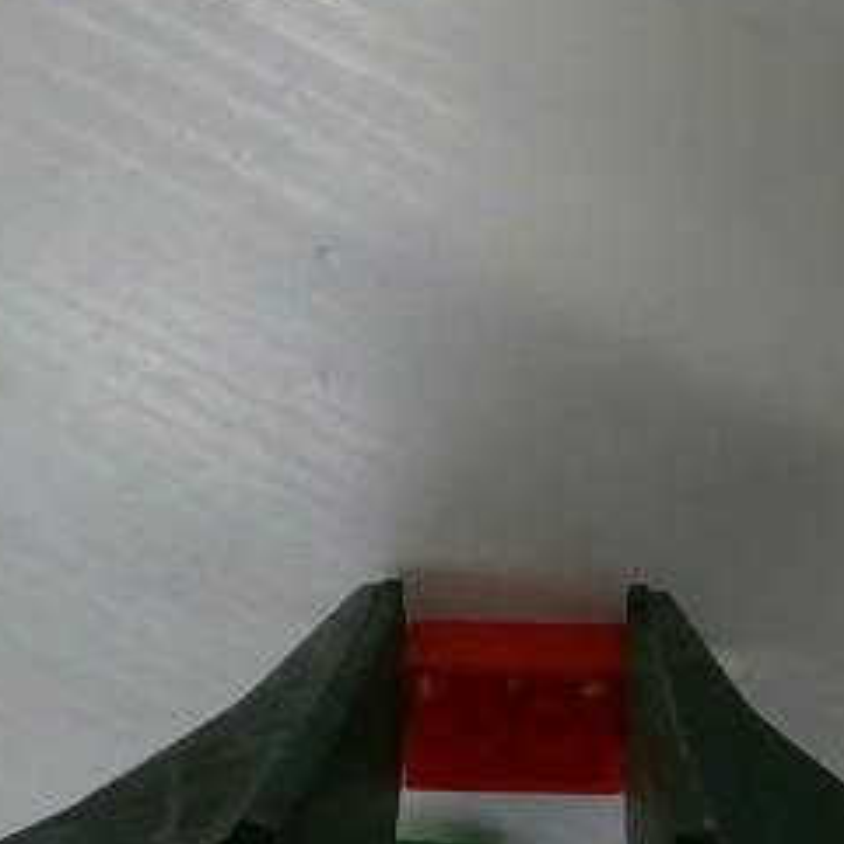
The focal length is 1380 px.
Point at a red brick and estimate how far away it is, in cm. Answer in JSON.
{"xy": [513, 709], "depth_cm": 14.3}
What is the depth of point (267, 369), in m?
0.142
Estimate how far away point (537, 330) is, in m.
0.139
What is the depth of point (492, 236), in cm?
13.5
